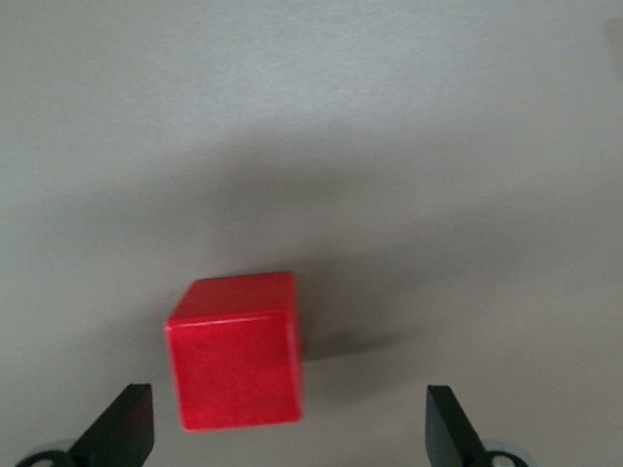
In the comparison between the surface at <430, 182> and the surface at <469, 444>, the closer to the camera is the surface at <469, 444>.
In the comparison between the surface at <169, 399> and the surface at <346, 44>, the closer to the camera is the surface at <346, 44>.
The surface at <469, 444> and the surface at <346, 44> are 0.172m apart.
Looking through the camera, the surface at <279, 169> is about 0.224m away.
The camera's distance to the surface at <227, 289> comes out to 0.220m.
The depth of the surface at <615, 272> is 0.240m.
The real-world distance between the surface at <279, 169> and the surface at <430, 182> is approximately 0.074m.
